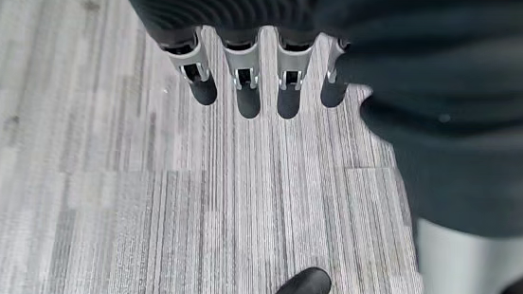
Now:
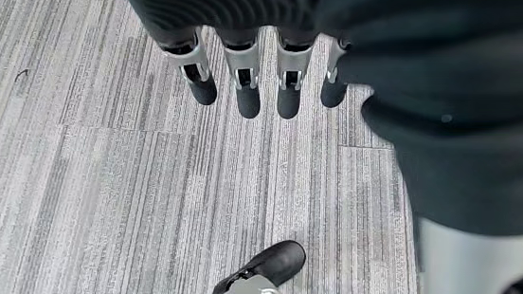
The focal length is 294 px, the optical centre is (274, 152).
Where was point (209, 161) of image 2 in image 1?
[223, 195]
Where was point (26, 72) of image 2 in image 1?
[15, 119]
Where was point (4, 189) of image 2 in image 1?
[7, 248]
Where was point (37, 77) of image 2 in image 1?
[29, 124]
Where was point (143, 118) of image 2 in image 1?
[150, 157]
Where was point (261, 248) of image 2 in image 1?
[286, 277]
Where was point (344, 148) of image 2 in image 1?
[350, 170]
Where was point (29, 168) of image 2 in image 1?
[33, 223]
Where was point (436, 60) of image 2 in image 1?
on the gripper
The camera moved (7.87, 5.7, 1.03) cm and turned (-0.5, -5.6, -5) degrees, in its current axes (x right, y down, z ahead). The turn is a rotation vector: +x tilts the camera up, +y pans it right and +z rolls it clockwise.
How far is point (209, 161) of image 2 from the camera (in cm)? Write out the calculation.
Match in image 1: (223, 195)
Lens distortion: small
Without the rotation = (223, 195) rotated by (0.5, 5.6, 5) degrees = (249, 189)
Disparity in x = 249 − 209 = 40 px
Pixels from centre = 249 − 274 = -25 px
Depth = (focal length × move right − pixels from centre × move ahead) / disparity = (294 × 7.87 − (-25) × 1.03) / 40 = (2313.78 − (-25.75)) / 40 = 2339.53 / 40 = 58.5 cm
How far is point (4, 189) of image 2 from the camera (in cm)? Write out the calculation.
Match in image 1: (7, 248)
Lens distortion: small
Without the rotation = (7, 248) rotated by (0.5, 5.6, 5) degrees = (49, 217)
Disparity in x = 49 − 4 = 45 px
Pixels from centre = 49 − 274 = -225 px
Depth = (focal length × move right − pixels from centre × move ahead) / disparity = (294 × 7.87 − (-225) × 1.03) / 45 = (2313.78 − (-231.75)) / 45 = 2545.53 / 45 = 56.6 cm
